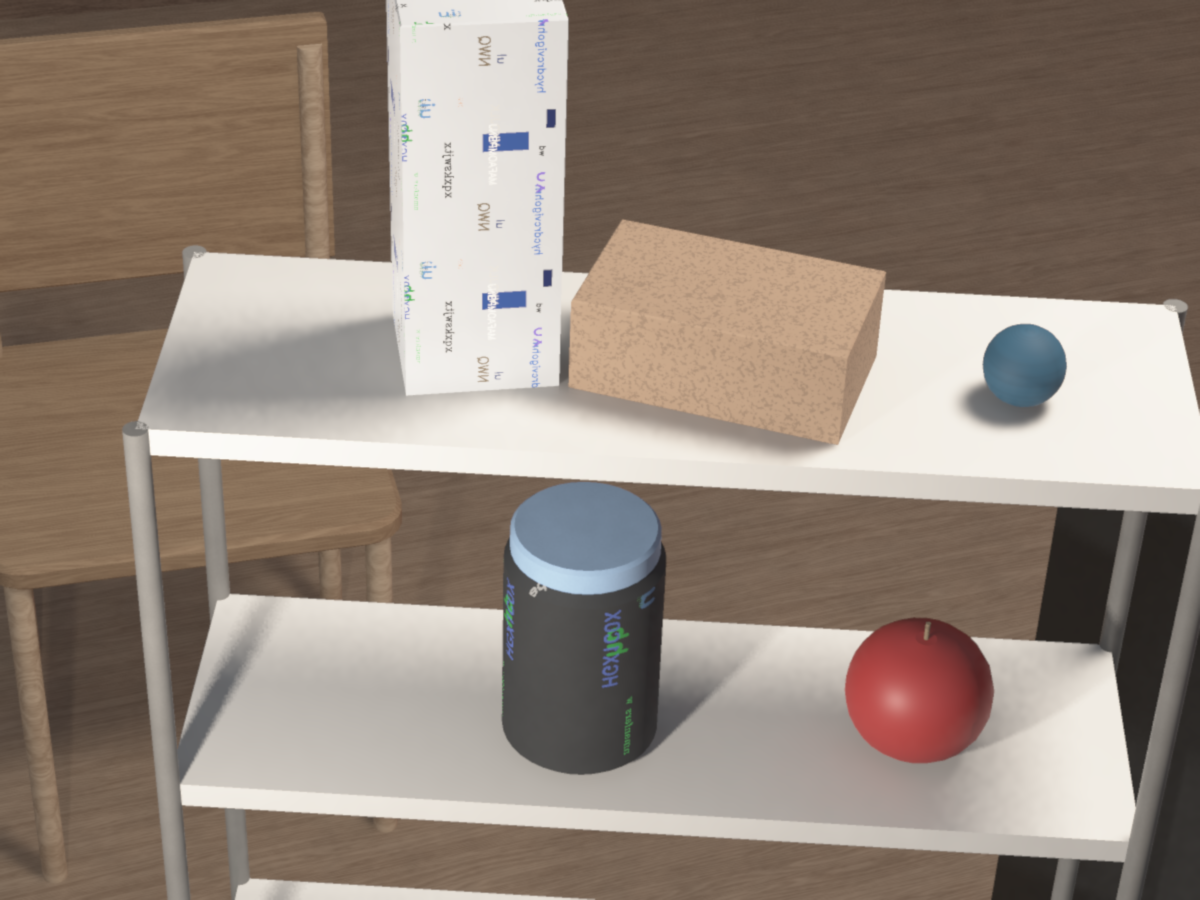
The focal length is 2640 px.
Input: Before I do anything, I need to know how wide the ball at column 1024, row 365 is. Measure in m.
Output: 0.04
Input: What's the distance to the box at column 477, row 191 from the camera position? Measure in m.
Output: 1.19
